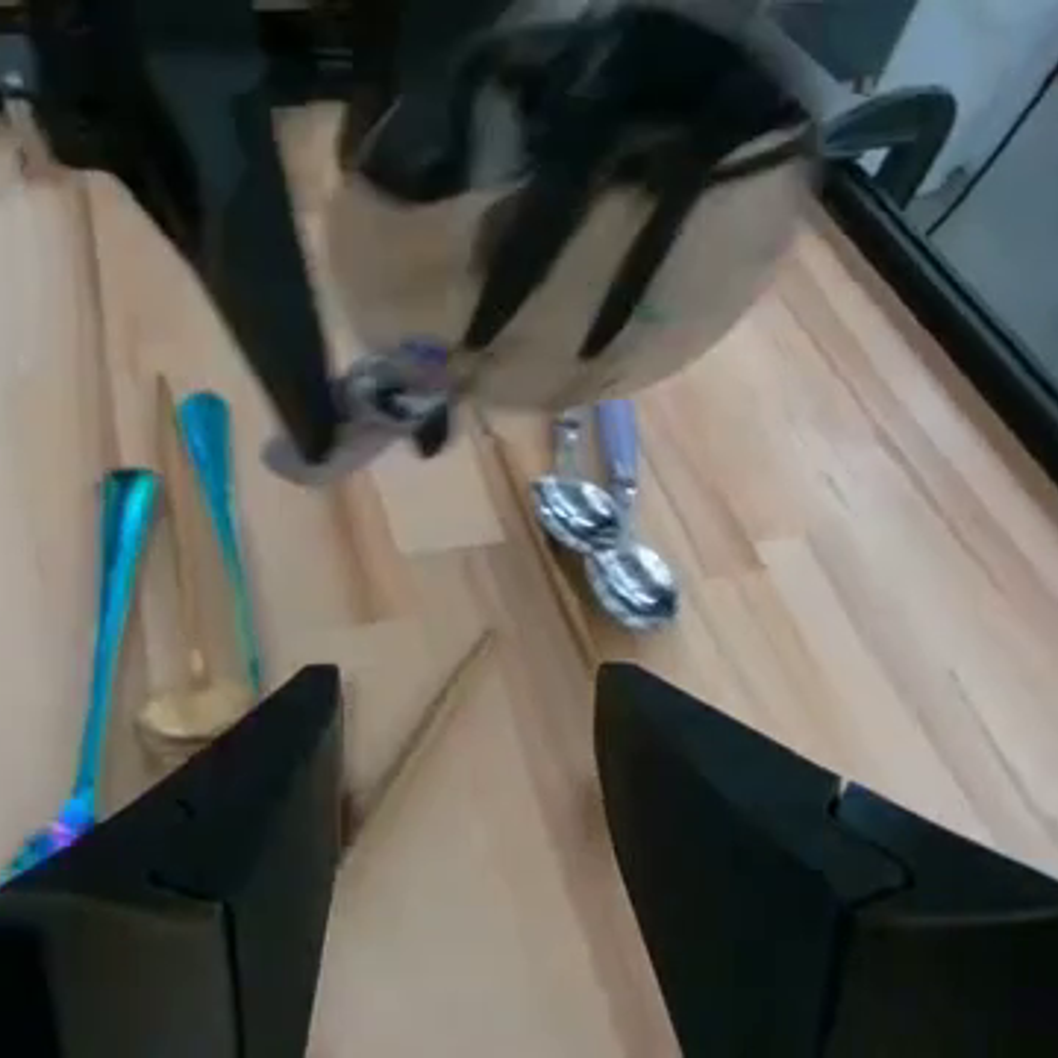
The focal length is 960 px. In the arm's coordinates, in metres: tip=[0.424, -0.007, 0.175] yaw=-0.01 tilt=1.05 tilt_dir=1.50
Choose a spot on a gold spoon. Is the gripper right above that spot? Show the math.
Gold spoon: at (174, 697)
Where the gripper would land: (363, 1048)
Offset right in the picture: about -0.061 m
Offset up in the picture: about 0.092 m
Picture right, in the arm's axes = (cos(yaw), sin(yaw)) = (cos(-0.01), sin(-0.01)) = (1.000, -0.010)
Picture up, in the arm's axes = (-sin(yaw), cos(yaw)) = (0.010, 1.000)
Move = offset right * picture right + offset up * picture up = -0.061 * (1.000, -0.010) + 0.092 * (0.010, 1.000) = (-0.060, 0.093) m
Target = tip + move = (0.424, -0.007) + (-0.060, 0.093) = (0.364, 0.086) m
Length of the move = sqrt((-0.060)^2 + 0.093^2) = 0.111 m
Lined up (within 0.02 m)? 0.111 >= 0.02, so no
